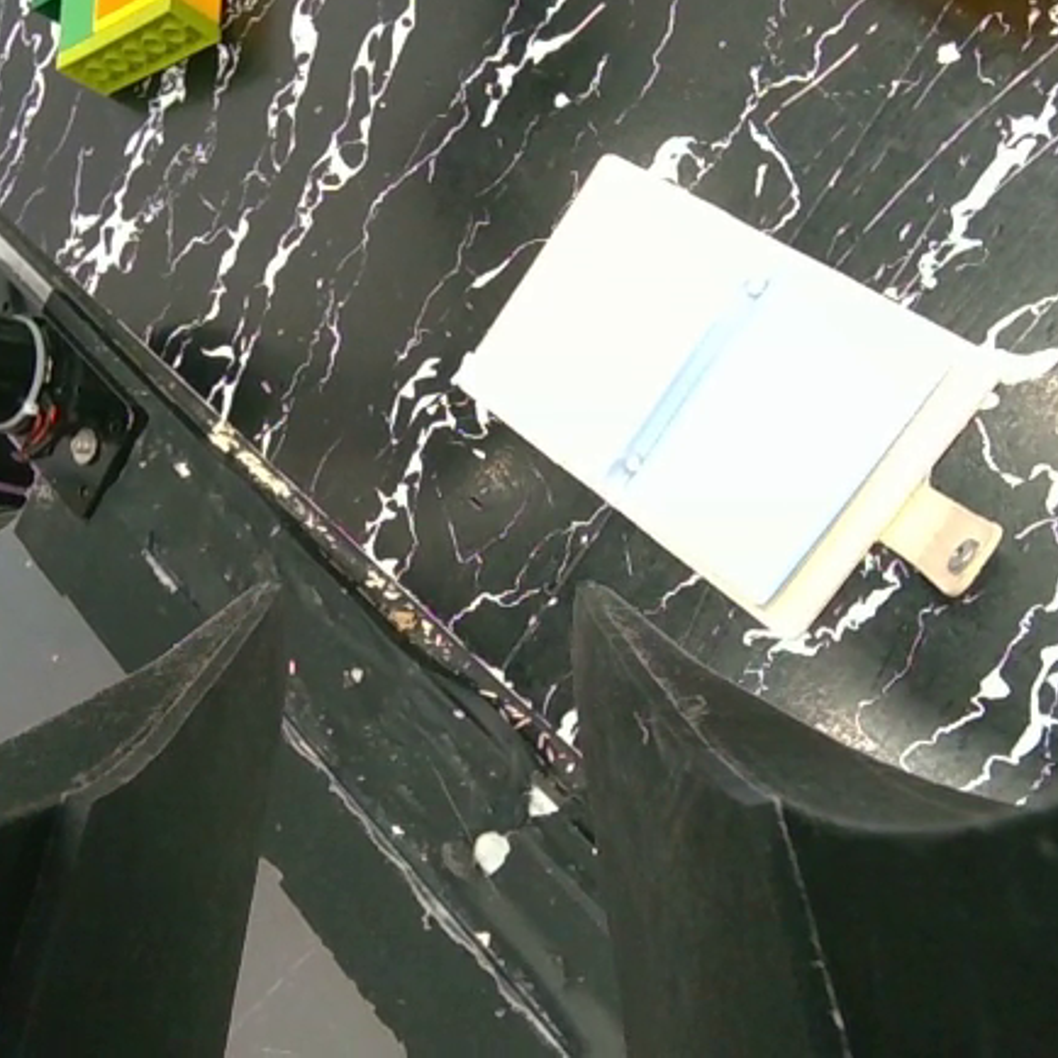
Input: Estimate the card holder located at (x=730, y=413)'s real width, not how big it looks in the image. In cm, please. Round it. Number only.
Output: 11
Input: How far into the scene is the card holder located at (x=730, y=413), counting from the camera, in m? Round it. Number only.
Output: 0.32
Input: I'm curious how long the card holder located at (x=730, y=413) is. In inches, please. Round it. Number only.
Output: 7
